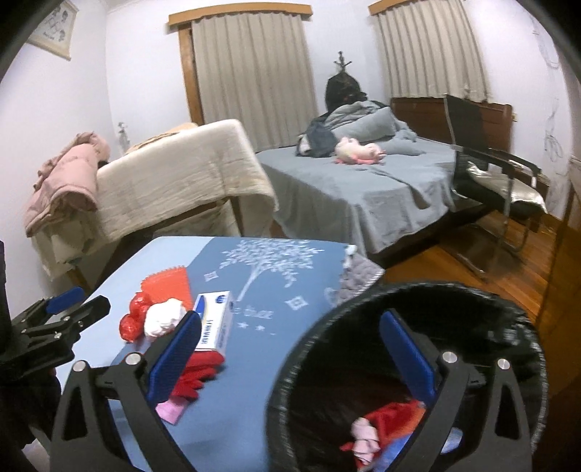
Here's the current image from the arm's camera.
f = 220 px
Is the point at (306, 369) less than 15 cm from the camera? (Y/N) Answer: N
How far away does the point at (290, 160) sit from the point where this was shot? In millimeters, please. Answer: 1566 mm
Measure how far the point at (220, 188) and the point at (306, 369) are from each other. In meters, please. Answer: 0.672 m
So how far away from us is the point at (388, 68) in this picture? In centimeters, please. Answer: 206.8 cm
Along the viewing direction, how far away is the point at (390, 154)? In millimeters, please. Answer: 1273 mm
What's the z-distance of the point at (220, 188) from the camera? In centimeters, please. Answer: 73.7 cm
